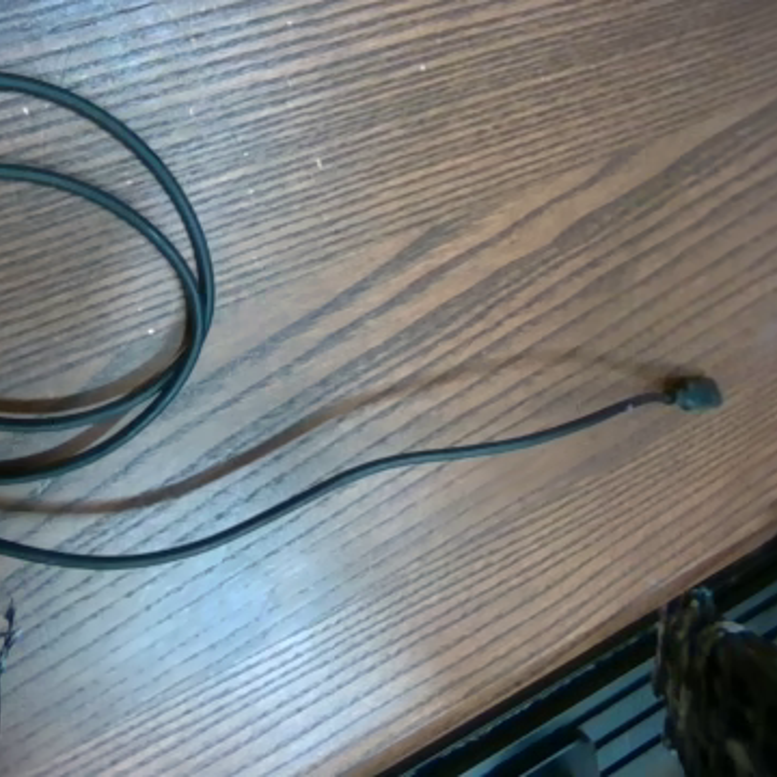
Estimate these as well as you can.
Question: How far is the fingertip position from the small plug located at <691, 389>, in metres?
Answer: 0.234 m

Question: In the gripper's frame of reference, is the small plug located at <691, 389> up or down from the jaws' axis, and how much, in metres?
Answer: down 0.050 m

